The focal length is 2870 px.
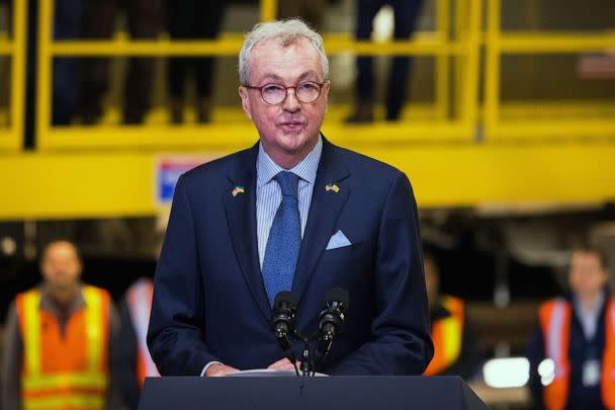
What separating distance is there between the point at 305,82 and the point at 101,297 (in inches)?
404

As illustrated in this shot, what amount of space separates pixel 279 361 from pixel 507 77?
94.8ft

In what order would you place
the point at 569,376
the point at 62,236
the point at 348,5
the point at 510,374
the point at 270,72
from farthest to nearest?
the point at 348,5 > the point at 62,236 > the point at 510,374 > the point at 569,376 > the point at 270,72

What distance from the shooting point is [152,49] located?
59.5 ft

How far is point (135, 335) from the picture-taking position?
53.2 feet

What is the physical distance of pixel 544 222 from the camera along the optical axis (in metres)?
38.6

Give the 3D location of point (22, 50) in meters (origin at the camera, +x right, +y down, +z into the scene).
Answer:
(-1.82, -0.99, 18.33)

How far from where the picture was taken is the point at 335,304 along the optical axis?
21.3 ft

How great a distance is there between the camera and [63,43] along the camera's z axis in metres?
18.2

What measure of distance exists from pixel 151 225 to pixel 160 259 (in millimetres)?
26020

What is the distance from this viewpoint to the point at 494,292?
3766 centimetres

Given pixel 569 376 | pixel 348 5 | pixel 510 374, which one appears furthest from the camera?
pixel 348 5

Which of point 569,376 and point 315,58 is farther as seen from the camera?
point 569,376

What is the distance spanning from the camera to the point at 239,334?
7.22 meters

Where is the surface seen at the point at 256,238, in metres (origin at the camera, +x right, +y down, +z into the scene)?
(-0.13, 0.08, 7.28)

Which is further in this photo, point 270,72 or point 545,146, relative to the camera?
point 545,146

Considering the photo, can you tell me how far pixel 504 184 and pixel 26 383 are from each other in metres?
3.46

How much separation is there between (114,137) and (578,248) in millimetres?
3041

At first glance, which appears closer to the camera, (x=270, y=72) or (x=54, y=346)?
(x=270, y=72)

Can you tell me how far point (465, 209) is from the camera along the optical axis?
120 ft

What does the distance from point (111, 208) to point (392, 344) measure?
34.5ft

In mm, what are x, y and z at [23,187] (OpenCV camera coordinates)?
(-1725, -105, 17437)

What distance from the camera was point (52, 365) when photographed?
16719 mm
